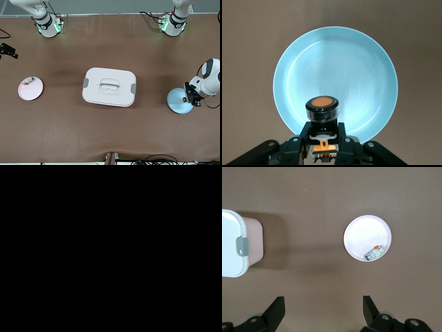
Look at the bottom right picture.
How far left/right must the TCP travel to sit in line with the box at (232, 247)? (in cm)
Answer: left by 33.1
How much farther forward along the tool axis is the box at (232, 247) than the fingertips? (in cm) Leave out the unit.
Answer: 29.8
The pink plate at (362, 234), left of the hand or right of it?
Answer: right
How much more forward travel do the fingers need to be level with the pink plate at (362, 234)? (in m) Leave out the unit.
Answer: 0.383
